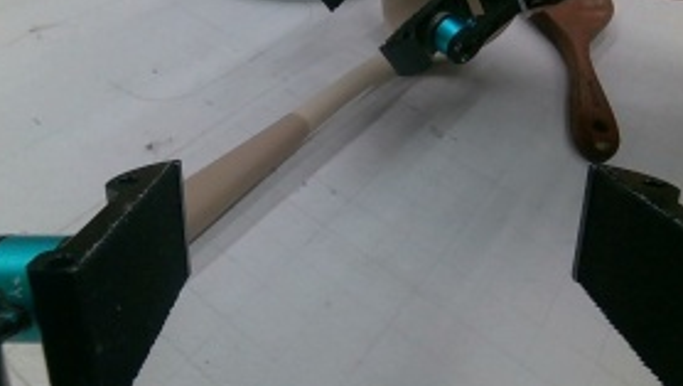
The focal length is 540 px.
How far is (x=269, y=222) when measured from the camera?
23.2cm

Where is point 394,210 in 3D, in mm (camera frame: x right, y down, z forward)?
(24, 8, 247)

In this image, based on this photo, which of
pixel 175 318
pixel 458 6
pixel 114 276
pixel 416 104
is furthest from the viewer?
pixel 416 104

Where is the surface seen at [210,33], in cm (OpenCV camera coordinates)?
(-7.9, -9.6, 31.6)

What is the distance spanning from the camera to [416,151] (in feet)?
0.902

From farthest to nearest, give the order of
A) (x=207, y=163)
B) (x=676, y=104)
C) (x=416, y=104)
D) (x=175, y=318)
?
1. (x=676, y=104)
2. (x=416, y=104)
3. (x=207, y=163)
4. (x=175, y=318)

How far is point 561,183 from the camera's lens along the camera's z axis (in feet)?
0.903

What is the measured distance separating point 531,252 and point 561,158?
0.233 ft

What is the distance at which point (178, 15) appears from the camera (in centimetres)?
32.3

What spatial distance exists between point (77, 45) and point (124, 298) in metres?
0.263

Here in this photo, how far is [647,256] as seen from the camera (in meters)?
0.087

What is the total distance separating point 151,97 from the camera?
272 mm

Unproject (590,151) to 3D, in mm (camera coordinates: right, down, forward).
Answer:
(132, -22, 285)

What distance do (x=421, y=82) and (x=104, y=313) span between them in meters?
0.267

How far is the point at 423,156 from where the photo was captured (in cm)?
27.3

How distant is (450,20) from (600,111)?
0.127 meters

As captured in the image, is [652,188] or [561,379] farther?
[561,379]

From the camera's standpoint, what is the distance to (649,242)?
0.282 feet

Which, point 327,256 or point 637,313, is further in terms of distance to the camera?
point 327,256

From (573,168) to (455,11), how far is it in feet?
0.379

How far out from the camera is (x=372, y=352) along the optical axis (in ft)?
0.659

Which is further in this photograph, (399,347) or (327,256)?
(327,256)

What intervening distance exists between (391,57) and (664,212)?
163 mm
